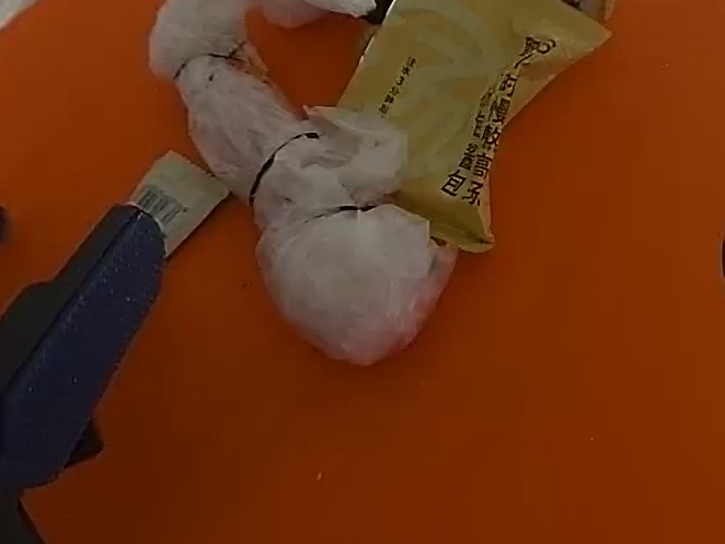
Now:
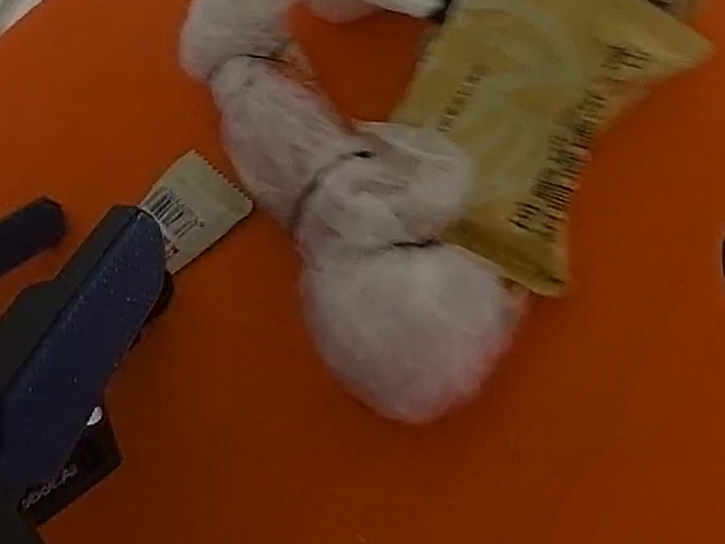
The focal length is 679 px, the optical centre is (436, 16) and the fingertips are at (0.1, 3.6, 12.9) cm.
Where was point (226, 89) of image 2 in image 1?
[191, 85]
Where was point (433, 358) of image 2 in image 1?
[375, 303]
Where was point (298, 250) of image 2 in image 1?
[256, 220]
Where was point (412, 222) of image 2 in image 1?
[356, 190]
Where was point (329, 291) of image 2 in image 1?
[284, 250]
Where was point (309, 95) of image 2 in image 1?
[264, 88]
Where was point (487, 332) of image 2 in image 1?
[422, 281]
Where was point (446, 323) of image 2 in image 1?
[386, 272]
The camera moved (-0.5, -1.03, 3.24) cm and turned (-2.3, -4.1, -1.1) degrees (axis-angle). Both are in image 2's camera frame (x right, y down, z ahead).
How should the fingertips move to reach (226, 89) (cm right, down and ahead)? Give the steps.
Match in image 1: (191, 85)
Lens distortion: small
With the camera's turn undone = (191, 85) rotated by (2.3, 4.1, 1.1) degrees = (244, 52)
Shift in y = 52 − 89 = -37 px
Pixels from centre = 52 − 16 = 36 px
Depth = (focal length × move down − pixels from centre × move ahead) / shift = (679 × (-1.03) − 36 × 3.24) / (-37) = (-699.37 − 116.64) / (-37) = -816.01 / (-37) = 22.1 cm
Right of the camera ≈ -7.1 cm
Down from the camera ≈ 2.5 cm
From the fingertips = (right, down, depth) − fingertips = (-7.1, 2.5, 22.1) − (0.1, 3.6, 12.9) = (-7.2, -1.1, 9.2) cm
Between the fingers? no
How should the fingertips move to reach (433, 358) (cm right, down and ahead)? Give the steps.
Match in image 1: (375, 303)
Lens distortion: too large to triangulate
Estimated depth ≈ 14.8 cm
Right of the camera ≈ -0.1 cm
Down from the camera ≈ 8.2 cm
From the fingertips = (right, down, depth) − fingertips = (-0.1, 8.2, 14.8) − (0.1, 3.6, 12.9) = (-0.2, 4.6, 1.9) cm
Between the fingers? no
